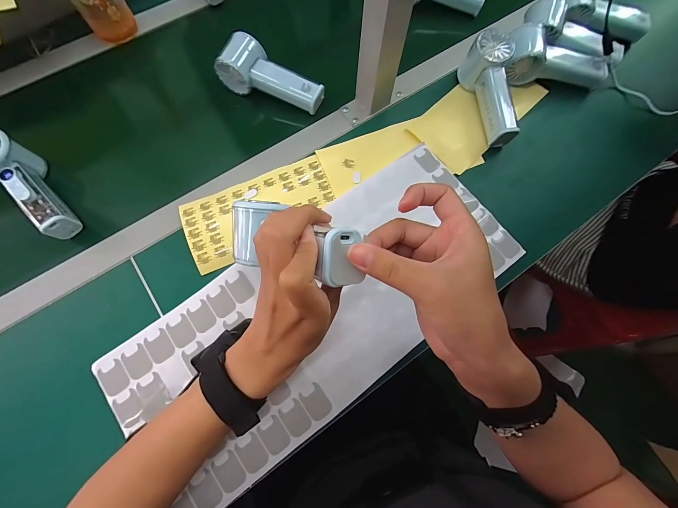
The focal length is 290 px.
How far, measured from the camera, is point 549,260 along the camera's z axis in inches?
24.74

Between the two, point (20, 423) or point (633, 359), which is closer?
point (20, 423)

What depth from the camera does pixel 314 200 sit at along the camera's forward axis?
385 millimetres

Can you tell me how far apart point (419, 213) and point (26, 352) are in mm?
467

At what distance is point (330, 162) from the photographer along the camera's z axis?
40.1 cm

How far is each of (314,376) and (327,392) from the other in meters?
0.021

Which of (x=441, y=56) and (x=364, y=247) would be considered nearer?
(x=364, y=247)

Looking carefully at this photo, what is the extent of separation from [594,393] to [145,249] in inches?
55.32

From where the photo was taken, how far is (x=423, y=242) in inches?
8.28

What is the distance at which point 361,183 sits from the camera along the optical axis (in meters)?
0.385

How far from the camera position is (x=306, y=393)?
30.0 centimetres

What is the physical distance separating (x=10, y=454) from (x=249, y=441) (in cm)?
27.3

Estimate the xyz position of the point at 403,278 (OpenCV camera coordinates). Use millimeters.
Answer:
(39, 15, 175)

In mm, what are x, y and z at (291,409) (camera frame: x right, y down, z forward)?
(-49, 162, 299)

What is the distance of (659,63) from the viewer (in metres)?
0.421

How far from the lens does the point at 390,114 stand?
0.429 m

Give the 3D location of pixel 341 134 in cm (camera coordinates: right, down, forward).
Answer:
(0.3, -17.3, 41.8)

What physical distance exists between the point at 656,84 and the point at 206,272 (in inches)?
27.09

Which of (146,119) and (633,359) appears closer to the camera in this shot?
(146,119)

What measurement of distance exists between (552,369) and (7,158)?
1469 mm

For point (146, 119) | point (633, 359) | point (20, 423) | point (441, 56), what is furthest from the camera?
point (633, 359)

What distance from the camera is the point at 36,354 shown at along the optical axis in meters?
0.339

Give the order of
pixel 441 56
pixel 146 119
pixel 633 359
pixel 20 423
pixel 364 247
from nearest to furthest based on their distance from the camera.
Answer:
pixel 364 247
pixel 20 423
pixel 441 56
pixel 146 119
pixel 633 359
